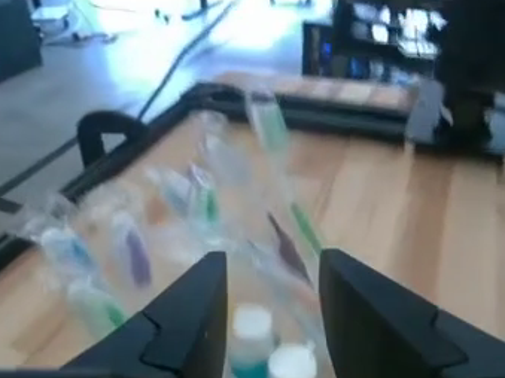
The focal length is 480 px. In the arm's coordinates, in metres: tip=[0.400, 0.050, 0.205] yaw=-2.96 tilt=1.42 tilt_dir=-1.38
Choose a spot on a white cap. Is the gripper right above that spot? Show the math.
White cap: pixel (292, 365)
Where the gripper would land: below the image
Error right in the image ≈ 0.014 m
Error up in the image ≈ 0.071 m
Image right, in the arm's axes = (cos(yaw), sin(yaw)) = (cos(-2.96), sin(-2.96)) = (-0.984, -0.181)
Image up, in the arm's axes = (-sin(yaw), cos(yaw)) = (0.181, -0.984)
Move = error right × image right + error up × image up = 0.014 × (-0.984, -0.181) + 0.071 × (0.181, -0.984) = (-0.001, -0.072) m
Target = tip + move = (0.400, 0.050) + (-0.001, -0.072) = (0.399, -0.022) m
Length of the move = √((-0.001)² + (-0.072)²) = 0.072 m
Lined up (within 0.02 m)? 0.072 ≥ 0.02, so no
